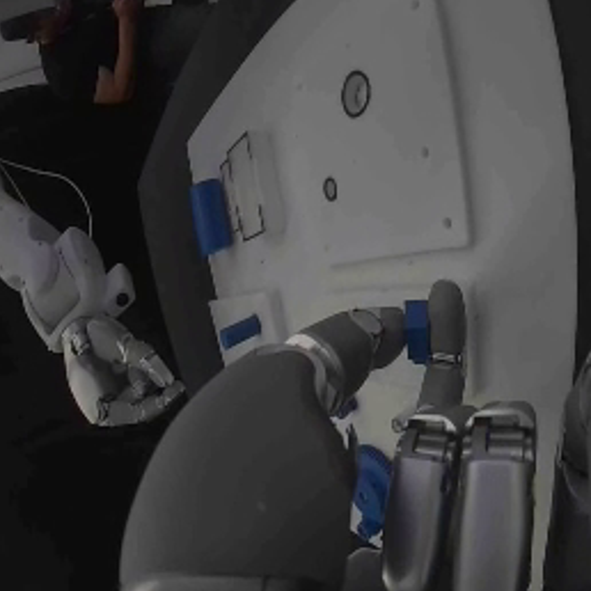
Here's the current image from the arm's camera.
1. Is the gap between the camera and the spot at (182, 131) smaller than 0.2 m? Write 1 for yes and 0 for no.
0
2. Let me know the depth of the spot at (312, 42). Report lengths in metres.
0.194 m
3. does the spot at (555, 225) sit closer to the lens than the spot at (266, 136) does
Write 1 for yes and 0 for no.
1
